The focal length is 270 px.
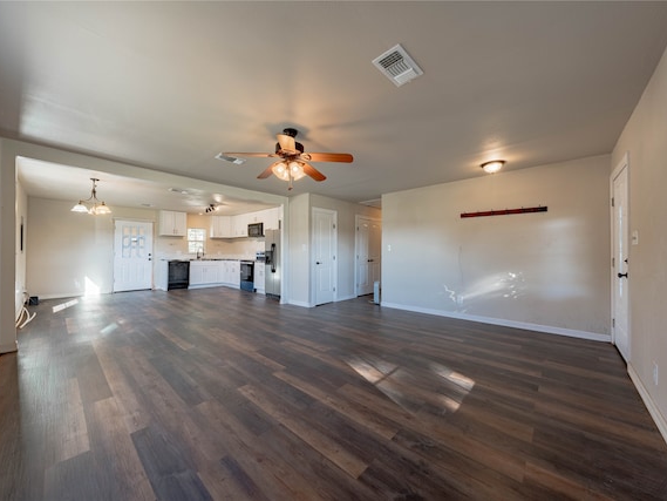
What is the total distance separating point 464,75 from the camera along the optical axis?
1990mm

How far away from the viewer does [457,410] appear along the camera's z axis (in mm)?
2037

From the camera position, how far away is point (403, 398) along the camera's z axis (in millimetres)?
2169

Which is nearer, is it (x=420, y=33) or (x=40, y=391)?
(x=420, y=33)

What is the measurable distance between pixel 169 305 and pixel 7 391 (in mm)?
3466

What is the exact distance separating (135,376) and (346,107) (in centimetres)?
307

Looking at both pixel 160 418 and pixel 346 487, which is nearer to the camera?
pixel 346 487

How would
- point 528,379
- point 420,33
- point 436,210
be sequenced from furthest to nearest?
point 436,210 → point 528,379 → point 420,33

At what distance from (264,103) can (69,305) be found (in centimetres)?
624

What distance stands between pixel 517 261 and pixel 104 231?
30.1 feet

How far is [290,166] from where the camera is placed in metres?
2.73

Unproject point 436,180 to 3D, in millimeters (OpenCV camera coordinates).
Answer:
(1742, -1201, 4732)

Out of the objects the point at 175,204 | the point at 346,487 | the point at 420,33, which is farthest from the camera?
the point at 175,204

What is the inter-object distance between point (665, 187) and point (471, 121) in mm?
1424

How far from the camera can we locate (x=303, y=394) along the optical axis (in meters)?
2.19

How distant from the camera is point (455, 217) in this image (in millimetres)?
4846

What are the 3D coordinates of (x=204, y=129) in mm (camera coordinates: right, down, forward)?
(-1323, -1230, 2715)

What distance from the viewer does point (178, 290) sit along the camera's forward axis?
24.5 ft

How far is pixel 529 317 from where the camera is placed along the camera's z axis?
4.14 m

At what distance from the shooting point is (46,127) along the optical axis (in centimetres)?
261

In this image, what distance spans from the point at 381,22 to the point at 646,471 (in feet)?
9.21

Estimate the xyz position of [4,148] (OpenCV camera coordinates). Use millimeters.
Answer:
(-3669, -1133, 2862)

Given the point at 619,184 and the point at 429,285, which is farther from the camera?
the point at 429,285
